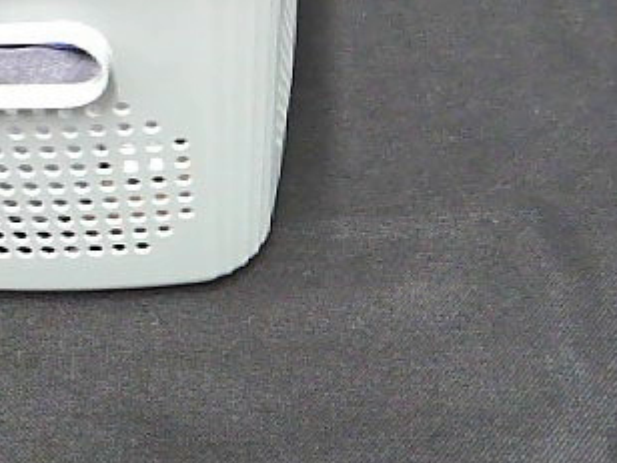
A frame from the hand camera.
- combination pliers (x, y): No combination pliers in view
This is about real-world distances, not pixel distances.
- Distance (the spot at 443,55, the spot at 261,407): 254mm
